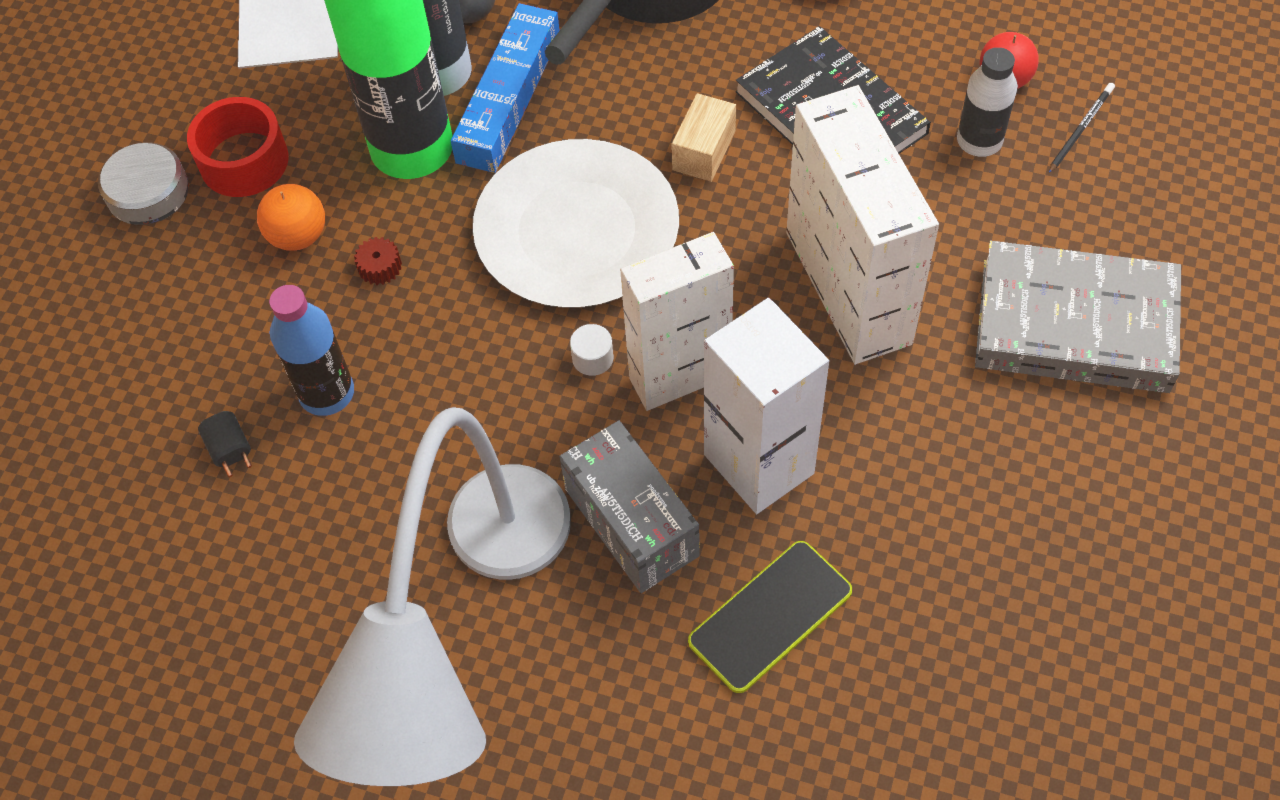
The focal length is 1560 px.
What depth does the camera see the plug at column 225, row 440 at? Round it. Reply in plain English.
Approximately 5 feet.
Is the gap between the camera and the bottle at column 988, row 104 smaller than 3.5 feet? Yes or no?
no
So how far away from us is the gear at column 378, row 261 in this picture? Round it. Reply in plain English.
It's roughly 5 feet from the lens.
closer one? the surface at column 14, row 21 / the surface at column 243, row 456
Reply in plain English.
Looks like the surface at column 243, row 456.
Straight-line distance, the bottle at column 988, row 104 to the block at column 703, row 137? Round it. Reply in plain English.
My estimate is 1 foot.
Need depth of the block at column 703, row 137 from the camera. Round it. Reply in plain English.
The block at column 703, row 137 sits about 5 feet away.
camera distance: the surface at column 120, row 241 less than the surface at column 658, row 320? Yes or no?
no
How far are the surface at column 658, row 320 and the gear at column 378, row 261 from each other? Round it. Reply in plain English.
About 1 foot, straight-line.
